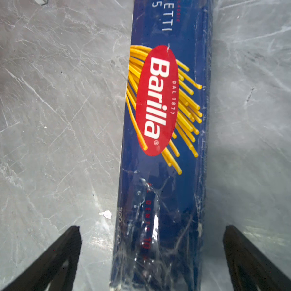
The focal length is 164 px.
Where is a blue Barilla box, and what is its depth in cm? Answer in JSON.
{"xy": [167, 101], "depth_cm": 12.1}
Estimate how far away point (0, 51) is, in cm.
25.2
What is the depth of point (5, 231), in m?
0.20
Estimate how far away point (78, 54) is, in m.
0.21
